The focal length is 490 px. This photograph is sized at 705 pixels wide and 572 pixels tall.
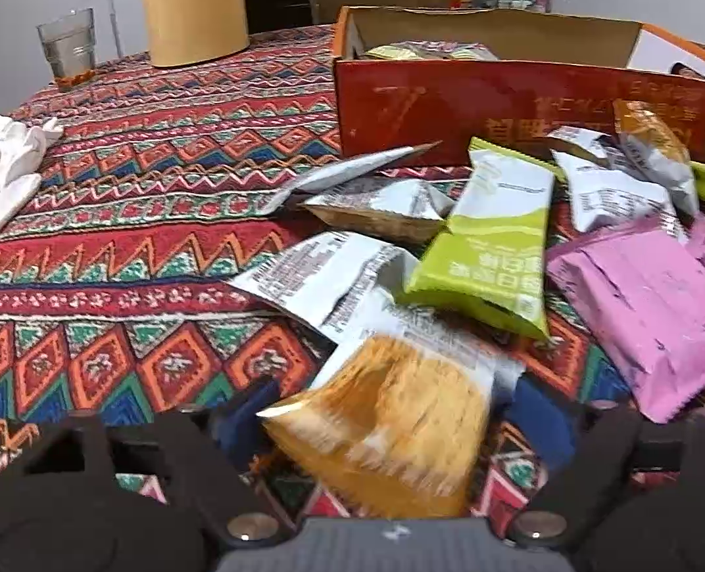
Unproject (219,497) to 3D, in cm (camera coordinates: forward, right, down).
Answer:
(6.9, -2.1, 3.3)

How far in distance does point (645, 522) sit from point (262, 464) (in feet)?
0.387

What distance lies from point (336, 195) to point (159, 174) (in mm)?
163

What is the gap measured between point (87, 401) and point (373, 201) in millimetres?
144

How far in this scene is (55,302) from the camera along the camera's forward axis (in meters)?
0.215

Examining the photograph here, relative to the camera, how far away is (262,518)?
64mm

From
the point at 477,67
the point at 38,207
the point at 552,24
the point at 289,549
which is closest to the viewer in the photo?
the point at 289,549

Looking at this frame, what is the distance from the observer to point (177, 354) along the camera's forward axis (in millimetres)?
185

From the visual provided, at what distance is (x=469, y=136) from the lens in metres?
0.276

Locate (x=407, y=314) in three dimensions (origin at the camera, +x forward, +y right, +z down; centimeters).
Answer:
(16.6, 1.9, 1.0)

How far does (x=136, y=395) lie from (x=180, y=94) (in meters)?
0.384

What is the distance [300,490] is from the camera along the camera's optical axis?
0.139m

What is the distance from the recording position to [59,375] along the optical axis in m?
0.178

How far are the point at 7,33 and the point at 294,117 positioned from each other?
10.084 ft

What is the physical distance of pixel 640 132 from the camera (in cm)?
21.1

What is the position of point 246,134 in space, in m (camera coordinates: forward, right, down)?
(0.352, -0.081, -0.113)

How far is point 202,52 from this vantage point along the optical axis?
55.7cm

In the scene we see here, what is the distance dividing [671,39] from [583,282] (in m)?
0.372

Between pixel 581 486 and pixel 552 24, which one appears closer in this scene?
pixel 581 486

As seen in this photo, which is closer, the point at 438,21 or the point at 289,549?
the point at 289,549

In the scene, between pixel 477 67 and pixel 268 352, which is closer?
pixel 268 352

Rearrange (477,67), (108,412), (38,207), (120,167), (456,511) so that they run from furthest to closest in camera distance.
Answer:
1. (120,167)
2. (38,207)
3. (477,67)
4. (108,412)
5. (456,511)

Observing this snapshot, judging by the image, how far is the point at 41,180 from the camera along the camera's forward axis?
32.5 cm
